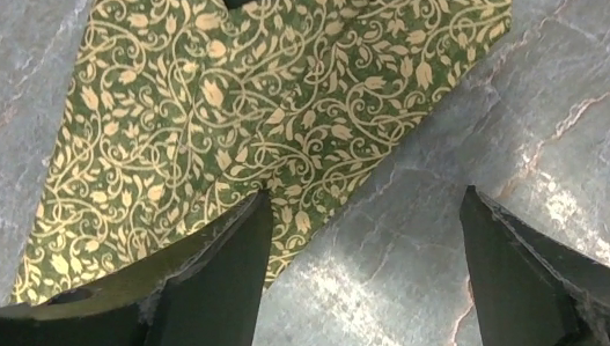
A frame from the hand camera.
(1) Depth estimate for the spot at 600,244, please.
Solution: Around 14.3 centimeters.
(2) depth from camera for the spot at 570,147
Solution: Around 13.8 centimeters.
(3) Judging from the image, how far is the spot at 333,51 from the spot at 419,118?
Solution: Around 3.1 centimeters.
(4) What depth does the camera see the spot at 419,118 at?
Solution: Around 14.3 centimeters.
